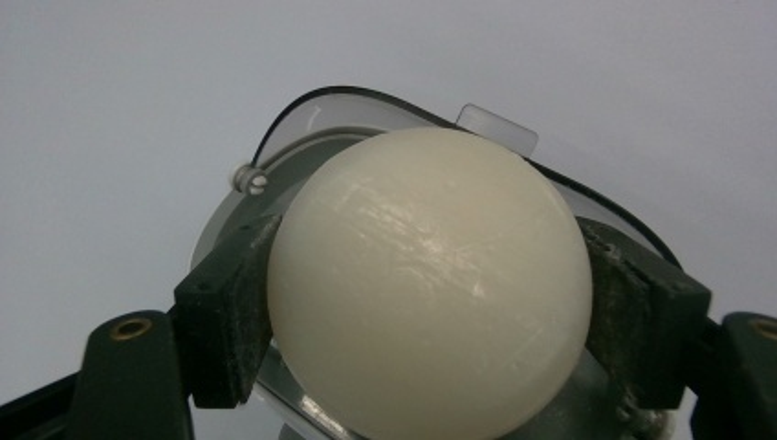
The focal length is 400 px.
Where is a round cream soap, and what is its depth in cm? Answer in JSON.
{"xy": [429, 275], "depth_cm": 7.2}
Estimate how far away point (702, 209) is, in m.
0.146
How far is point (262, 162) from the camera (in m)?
0.125
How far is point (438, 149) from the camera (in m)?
0.082
